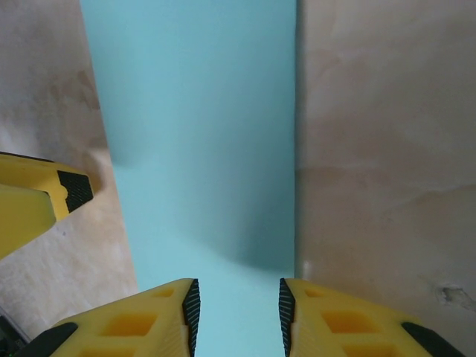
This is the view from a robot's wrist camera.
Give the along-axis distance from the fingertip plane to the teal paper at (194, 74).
4.5 cm
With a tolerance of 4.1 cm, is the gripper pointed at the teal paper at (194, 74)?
No
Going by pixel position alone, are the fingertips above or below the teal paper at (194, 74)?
Below
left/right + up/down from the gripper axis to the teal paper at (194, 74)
Left by 1.6 cm, then up by 6.1 cm
